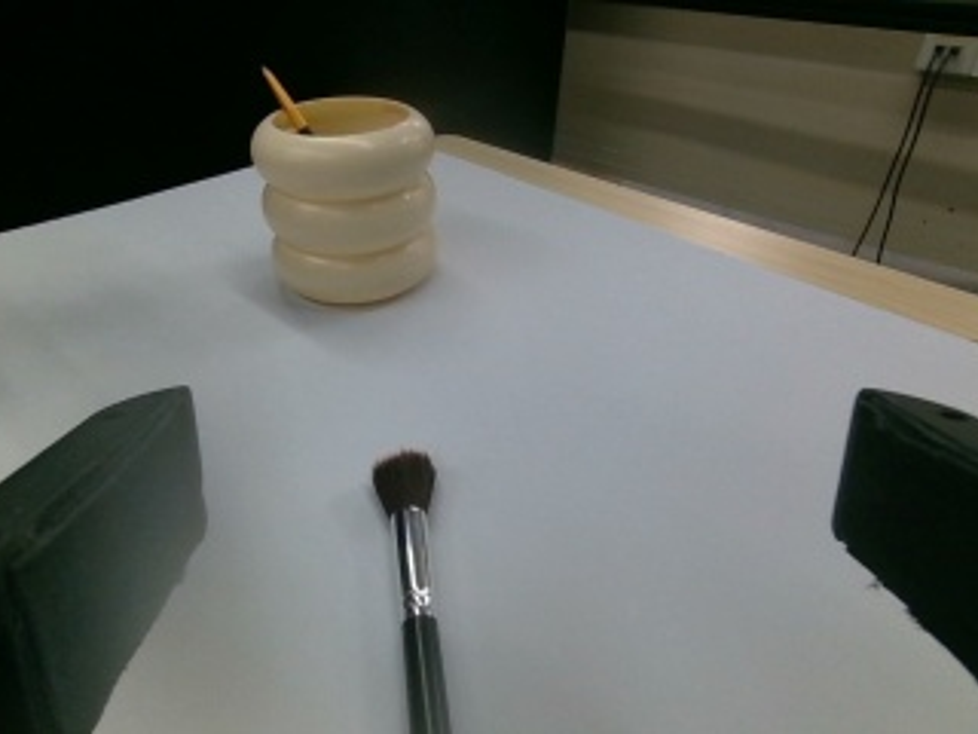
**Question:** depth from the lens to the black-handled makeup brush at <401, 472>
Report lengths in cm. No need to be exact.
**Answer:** around 26 centimeters

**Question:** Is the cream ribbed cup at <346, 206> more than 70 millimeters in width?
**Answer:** yes

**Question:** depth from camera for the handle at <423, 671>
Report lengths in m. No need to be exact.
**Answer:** around 0.20 meters

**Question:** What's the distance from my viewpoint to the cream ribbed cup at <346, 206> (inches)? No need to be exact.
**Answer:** around 14 inches

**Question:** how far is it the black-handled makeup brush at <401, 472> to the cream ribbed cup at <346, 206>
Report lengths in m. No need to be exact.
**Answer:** around 0.16 meters

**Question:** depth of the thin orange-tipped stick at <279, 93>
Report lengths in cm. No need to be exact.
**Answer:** around 38 centimeters

